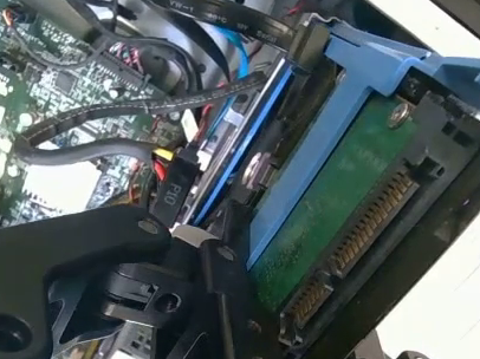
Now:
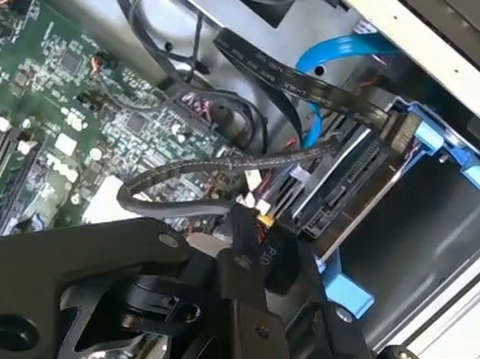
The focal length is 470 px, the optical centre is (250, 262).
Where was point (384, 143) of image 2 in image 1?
[294, 62]
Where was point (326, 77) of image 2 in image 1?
[248, 4]
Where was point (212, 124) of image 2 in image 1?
[145, 76]
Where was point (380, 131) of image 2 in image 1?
[288, 50]
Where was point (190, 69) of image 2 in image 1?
[113, 15]
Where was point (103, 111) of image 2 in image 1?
[27, 71]
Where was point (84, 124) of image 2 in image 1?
[9, 88]
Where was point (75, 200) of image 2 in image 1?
[12, 171]
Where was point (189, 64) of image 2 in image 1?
[111, 9]
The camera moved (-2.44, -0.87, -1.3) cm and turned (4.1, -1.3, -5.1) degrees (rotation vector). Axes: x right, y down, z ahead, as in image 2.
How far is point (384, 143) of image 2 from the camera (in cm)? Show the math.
Match in image 1: (294, 62)
Lens distortion: small
Corrected for the turn = (294, 62) rotated by (-4.1, 1.3, 5.1) degrees = (319, 105)
Parallax in x = 319 - 384 = -65 px
Pixels from centre = 319 - 250 = 69 px
Depth = (focal length * move right - pixels from centre * move ahead) / parallax = (470 * (-2.44) - 69 * (-1.3)) / (-65) = (-1146.8 - (-89.7)) / (-65) = -1057.1 / (-65) = 16.3 cm
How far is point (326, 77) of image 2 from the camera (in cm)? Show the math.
Match in image 1: (248, 4)
Lens distortion: small
Corrected for the turn = (248, 4) rotated by (-4.1, 1.3, 5.1) degrees = (279, 47)
Parallax in x = 279 - 326 = -47 px
Pixels from centre = 279 - 250 = 29 px
Depth = (focal length * move right - pixels from centre * move ahead) / parallax = (470 * (-2.44) - 29 * (-1.3)) / (-47) = (-1146.8 - (-37.7)) / (-47) = -1109.1 / (-47) = 23.6 cm
